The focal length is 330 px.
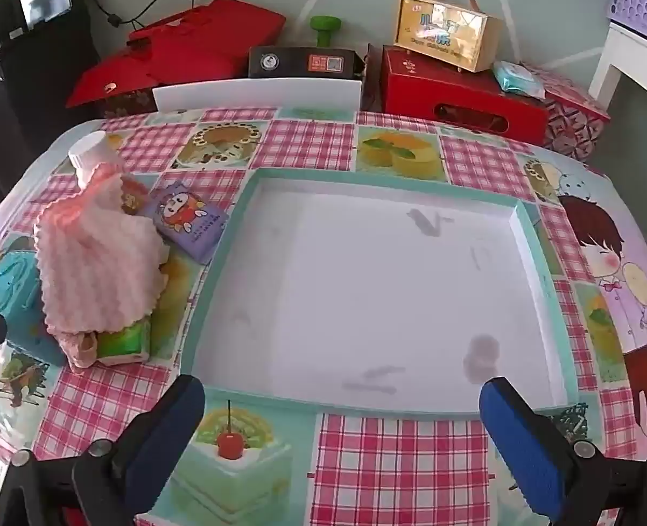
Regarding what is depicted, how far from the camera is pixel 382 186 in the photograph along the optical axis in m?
0.341

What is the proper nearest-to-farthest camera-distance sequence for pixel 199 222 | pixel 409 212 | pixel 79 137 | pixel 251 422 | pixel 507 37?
pixel 251 422
pixel 199 222
pixel 409 212
pixel 79 137
pixel 507 37

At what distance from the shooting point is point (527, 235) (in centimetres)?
29.7

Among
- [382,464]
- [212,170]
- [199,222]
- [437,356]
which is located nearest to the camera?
[382,464]

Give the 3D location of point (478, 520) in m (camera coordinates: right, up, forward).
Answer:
(0.104, -0.175, 0.156)

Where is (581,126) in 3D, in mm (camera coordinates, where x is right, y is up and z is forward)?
(577, 322, 534)

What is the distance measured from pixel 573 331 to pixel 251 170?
39.9cm

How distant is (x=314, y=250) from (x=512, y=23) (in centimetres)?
78.5

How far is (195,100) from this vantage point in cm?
54.5

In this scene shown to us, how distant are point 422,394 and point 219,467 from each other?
155 millimetres

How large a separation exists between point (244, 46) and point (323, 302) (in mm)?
523

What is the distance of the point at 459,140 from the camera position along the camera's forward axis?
44.2cm

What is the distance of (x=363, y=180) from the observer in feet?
1.115

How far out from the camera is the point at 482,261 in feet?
0.979

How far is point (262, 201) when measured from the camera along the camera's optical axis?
348 mm

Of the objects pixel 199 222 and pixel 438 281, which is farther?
pixel 199 222

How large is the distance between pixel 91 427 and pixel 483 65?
0.833 meters

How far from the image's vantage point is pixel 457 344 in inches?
9.61

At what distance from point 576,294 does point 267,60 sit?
570 millimetres

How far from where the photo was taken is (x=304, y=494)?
178 millimetres

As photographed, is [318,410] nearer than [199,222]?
Yes

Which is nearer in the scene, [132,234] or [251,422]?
[251,422]

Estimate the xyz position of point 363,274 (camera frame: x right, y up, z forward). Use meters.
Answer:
(0.035, -0.010, 0.289)
